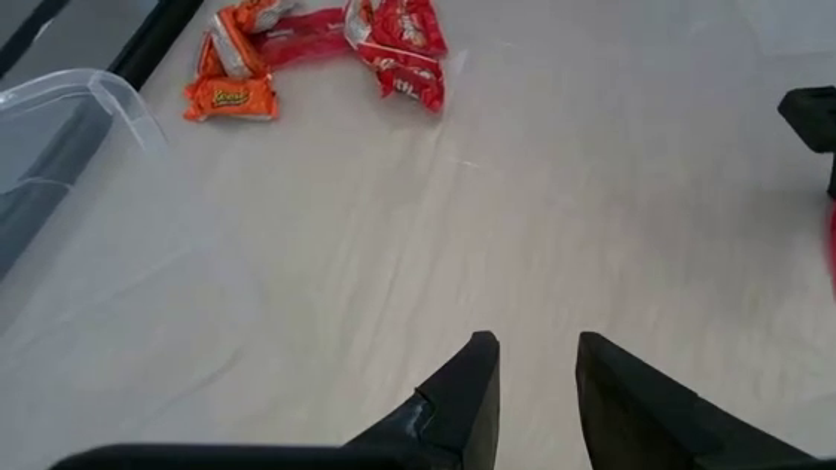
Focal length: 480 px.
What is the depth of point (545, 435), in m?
0.339
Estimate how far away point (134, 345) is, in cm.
34.4
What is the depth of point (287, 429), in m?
0.329
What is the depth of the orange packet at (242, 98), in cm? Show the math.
Real size ≈ 7.4 cm
Endpoints: (189, 98), (275, 98)
Size in the image = 275 - 189 = 86 px
Distance = focal length · real size / size in the image = 480 · 7.4 / 86 = 41.3 cm
